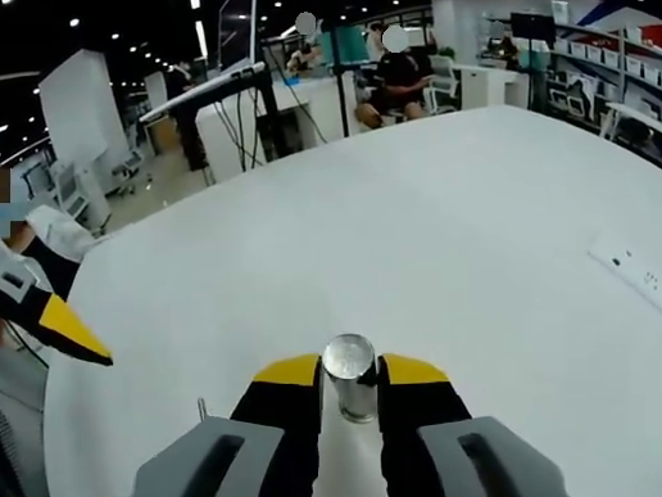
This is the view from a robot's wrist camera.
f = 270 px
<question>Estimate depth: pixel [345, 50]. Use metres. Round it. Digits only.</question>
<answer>1.32</answer>
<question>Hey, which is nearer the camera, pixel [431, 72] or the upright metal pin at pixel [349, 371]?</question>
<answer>upright metal pin at pixel [349, 371]</answer>
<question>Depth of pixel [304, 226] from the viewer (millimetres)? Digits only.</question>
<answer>281</answer>
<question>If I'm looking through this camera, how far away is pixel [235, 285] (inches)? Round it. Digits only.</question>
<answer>9</answer>
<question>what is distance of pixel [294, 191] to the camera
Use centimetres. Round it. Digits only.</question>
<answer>35</answer>
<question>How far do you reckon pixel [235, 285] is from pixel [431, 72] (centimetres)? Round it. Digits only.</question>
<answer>247</answer>
